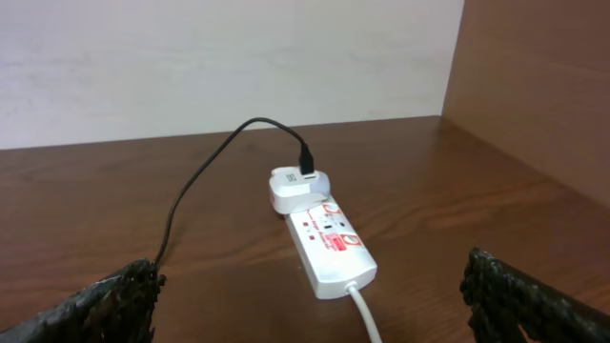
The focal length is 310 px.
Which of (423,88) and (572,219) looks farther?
(423,88)

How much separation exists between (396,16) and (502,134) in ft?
1.000

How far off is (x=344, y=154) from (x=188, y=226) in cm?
29.1

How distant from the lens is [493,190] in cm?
46.1

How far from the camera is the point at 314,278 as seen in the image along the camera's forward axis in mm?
289

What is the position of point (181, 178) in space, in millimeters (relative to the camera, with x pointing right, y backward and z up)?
(-179, -459, -13)

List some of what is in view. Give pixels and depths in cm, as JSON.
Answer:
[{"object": "wooden side wall", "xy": [534, 95], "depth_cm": 50.6}, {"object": "strip", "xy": [328, 244], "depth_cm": 31.3}]

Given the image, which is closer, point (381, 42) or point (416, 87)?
point (381, 42)

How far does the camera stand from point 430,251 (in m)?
0.346

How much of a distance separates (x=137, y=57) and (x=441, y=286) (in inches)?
21.63

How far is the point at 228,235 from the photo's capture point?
35.6cm

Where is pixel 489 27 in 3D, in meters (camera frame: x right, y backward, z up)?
(0.345, -0.564, 0.264)

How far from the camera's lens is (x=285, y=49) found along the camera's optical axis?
0.571 metres

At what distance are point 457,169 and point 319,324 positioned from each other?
0.373 m

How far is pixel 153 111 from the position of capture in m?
0.557

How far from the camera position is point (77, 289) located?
28.6 centimetres

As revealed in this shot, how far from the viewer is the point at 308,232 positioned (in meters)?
0.329

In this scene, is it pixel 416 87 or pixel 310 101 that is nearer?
pixel 310 101
